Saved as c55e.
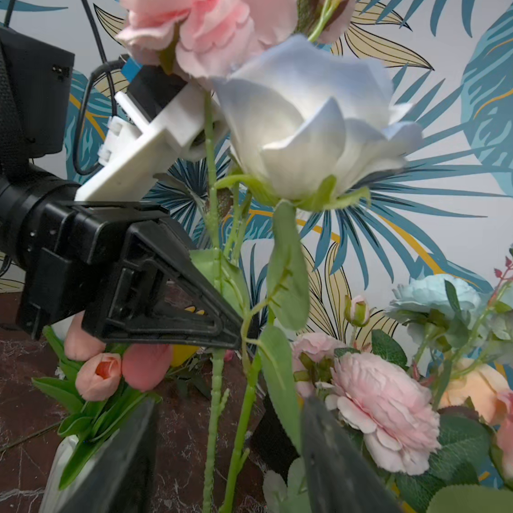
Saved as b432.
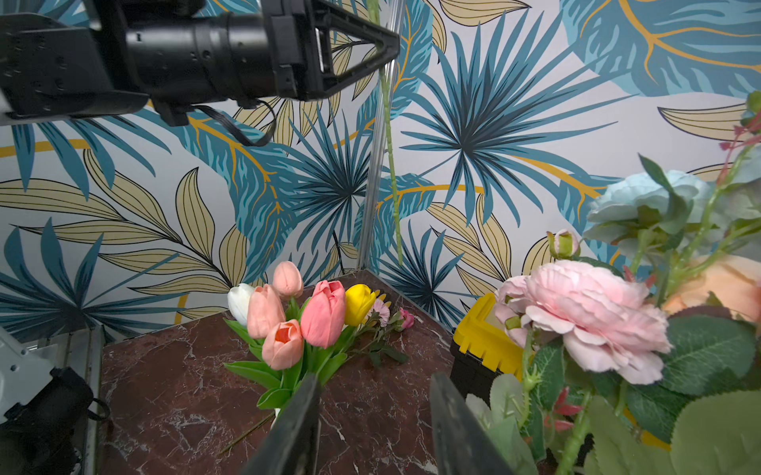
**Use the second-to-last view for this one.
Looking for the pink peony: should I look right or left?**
right

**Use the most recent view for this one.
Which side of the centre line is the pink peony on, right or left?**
right

